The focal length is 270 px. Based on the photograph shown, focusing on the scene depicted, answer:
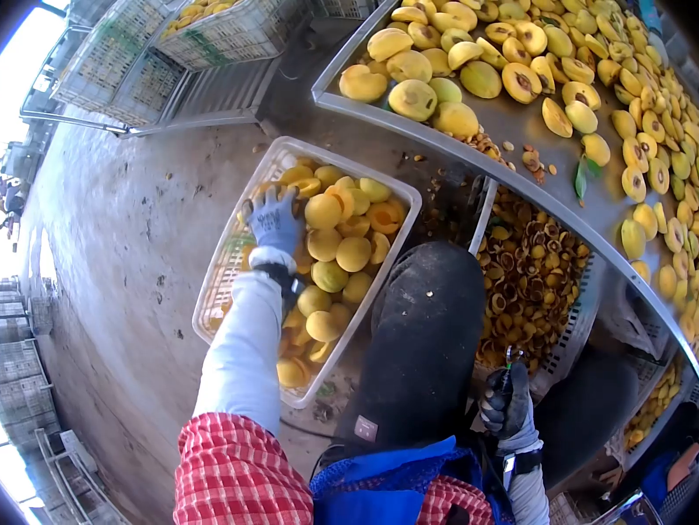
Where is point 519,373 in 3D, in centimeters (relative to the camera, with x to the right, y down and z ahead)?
(24.1, 15.4, 29.9)

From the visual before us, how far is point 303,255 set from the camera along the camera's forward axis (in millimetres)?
555

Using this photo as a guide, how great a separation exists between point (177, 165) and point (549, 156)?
1321 mm

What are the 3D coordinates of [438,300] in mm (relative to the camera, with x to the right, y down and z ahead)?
(108, 46, 313)

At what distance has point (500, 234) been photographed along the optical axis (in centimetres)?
51.1

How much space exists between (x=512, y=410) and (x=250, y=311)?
15.80 inches

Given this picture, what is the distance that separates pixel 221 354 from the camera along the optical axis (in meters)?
0.293

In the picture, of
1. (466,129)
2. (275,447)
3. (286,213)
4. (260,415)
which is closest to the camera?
(275,447)

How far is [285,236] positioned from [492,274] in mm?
441

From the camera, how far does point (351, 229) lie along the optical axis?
0.514m

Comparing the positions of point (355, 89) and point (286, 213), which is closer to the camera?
point (355, 89)

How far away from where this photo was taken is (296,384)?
1.781 ft

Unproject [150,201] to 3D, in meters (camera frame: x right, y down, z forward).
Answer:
(-0.961, -0.303, 1.013)

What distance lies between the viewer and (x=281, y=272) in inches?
16.99

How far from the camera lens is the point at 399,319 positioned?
13.33 inches

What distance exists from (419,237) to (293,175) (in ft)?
1.279

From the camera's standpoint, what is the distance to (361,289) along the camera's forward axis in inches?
21.26

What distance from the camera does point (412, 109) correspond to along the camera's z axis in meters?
0.317

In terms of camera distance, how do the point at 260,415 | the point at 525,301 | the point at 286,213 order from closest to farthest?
the point at 260,415 < the point at 286,213 < the point at 525,301

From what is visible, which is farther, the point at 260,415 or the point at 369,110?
the point at 369,110

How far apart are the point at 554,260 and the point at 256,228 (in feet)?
2.039

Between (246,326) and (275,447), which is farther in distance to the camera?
(246,326)

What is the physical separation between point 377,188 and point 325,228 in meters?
0.141
